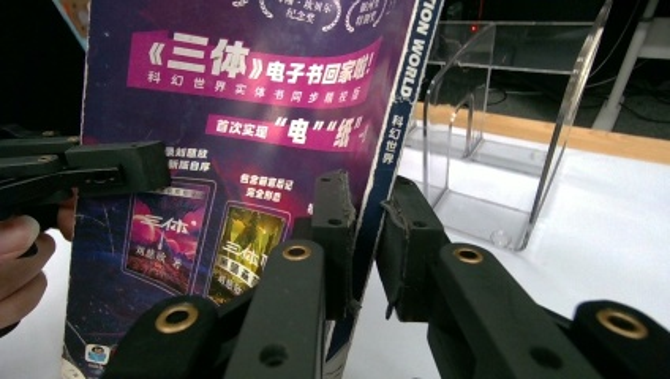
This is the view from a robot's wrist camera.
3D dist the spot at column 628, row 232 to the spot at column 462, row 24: 22 cm
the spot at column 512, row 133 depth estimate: 39 cm
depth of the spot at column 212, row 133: 15 cm
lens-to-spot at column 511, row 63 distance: 31 cm
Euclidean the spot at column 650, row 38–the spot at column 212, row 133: 183 cm
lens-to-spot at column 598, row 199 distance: 29 cm
